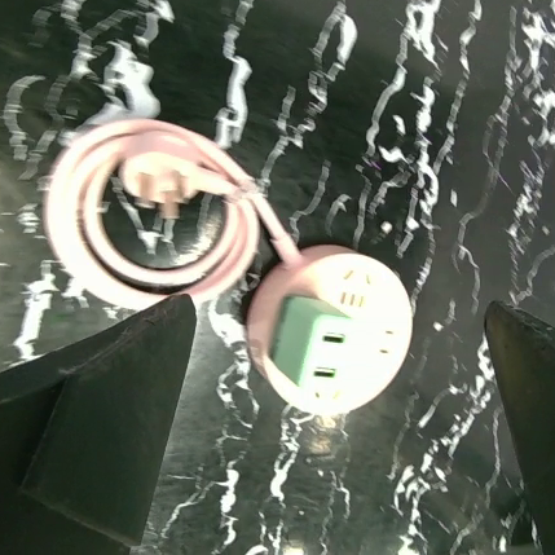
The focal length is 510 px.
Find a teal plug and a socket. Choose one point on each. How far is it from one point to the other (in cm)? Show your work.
Teal plug: at (312, 353), depth ≈ 24.4 cm
Socket: at (355, 283), depth ≈ 30.2 cm
Difference across the image ≈ 3.7 cm
Depth difference = 30.2 - 24.4 = 5.8 cm
Total distance = √(difference across the image² + depth difference²) = √(3.7² + 5.8²) = 6.9 cm
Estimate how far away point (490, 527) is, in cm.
44.3
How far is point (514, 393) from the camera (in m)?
0.129
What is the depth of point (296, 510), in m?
0.344
